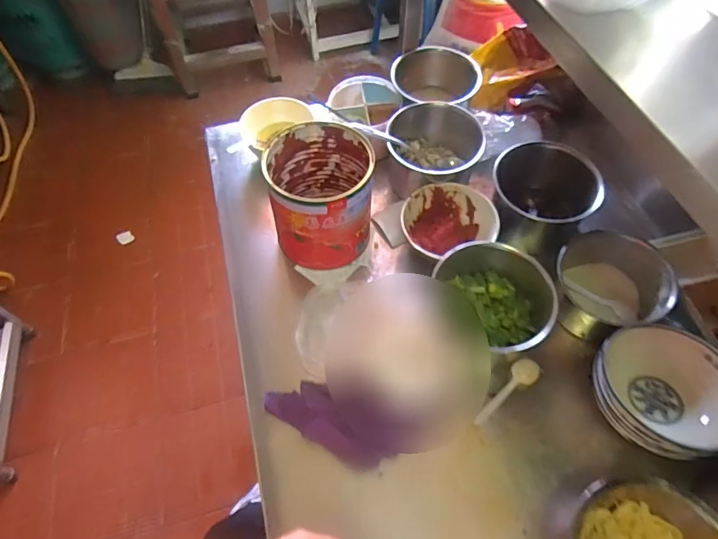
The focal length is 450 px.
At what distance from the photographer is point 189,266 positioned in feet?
5.11

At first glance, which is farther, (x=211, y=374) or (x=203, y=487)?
(x=211, y=374)

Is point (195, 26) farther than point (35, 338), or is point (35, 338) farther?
point (195, 26)

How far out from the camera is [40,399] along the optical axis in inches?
50.05

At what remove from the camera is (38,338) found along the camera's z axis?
57.25 inches

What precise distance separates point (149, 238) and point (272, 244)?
1114mm

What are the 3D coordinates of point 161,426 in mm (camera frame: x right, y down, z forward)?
(-583, 463, 1340)

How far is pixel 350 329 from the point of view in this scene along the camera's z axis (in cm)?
64.8

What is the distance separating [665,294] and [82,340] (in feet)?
5.26

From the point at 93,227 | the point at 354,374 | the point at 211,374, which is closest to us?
the point at 354,374

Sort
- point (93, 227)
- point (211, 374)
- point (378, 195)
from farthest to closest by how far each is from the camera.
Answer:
point (93, 227), point (211, 374), point (378, 195)

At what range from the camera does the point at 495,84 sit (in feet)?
2.74

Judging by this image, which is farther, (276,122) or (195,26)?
(195,26)

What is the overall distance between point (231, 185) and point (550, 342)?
0.59 meters

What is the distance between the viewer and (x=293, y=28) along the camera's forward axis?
215.2 cm

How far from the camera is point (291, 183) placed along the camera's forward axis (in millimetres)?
732

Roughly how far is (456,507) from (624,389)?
0.848 ft

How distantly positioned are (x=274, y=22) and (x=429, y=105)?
169.8cm

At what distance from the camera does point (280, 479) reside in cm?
57.3

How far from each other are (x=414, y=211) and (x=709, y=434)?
46.4 cm

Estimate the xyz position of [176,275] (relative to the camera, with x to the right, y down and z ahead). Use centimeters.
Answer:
(-62.2, 2.1, 154.6)

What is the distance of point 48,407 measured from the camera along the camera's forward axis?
1.26 m

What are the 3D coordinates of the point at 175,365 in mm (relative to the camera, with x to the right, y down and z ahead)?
(-577, 303, 1428)
